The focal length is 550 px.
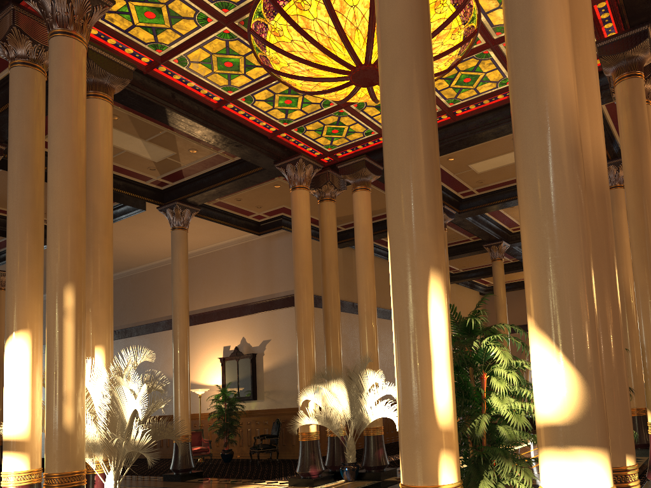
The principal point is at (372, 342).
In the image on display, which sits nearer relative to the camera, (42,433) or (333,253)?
(333,253)

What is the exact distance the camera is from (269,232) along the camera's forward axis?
14382mm

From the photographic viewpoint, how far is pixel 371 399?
377 inches

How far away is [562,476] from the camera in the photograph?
2.70 meters

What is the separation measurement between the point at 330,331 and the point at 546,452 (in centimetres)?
798

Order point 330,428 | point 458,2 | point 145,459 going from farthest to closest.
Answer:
1. point 145,459
2. point 330,428
3. point 458,2

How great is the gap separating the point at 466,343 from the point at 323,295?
7.26 metres

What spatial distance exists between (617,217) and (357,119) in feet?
18.4

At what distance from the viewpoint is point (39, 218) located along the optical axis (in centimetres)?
607

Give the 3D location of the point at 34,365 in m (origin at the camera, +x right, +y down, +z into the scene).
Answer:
(-3.55, 0.25, 5.86)

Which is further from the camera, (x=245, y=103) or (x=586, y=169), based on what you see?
(x=245, y=103)

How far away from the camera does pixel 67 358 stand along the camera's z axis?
534 cm

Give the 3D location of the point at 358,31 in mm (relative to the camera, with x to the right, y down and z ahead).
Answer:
(-170, -3636, 6459)

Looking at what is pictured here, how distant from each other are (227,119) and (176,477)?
696cm

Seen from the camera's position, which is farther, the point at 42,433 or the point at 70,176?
the point at 42,433

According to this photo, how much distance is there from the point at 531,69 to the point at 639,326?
196 inches

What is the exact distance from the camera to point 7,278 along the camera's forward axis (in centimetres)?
588

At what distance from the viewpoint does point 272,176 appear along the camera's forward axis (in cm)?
1087

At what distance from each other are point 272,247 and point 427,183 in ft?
40.9

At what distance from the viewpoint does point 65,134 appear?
556 centimetres

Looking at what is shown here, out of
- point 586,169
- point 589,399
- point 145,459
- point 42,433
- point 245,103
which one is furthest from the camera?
point 42,433

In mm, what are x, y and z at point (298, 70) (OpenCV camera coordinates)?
(-974, -3559, 7239)

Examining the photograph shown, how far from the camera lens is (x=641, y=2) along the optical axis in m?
6.56
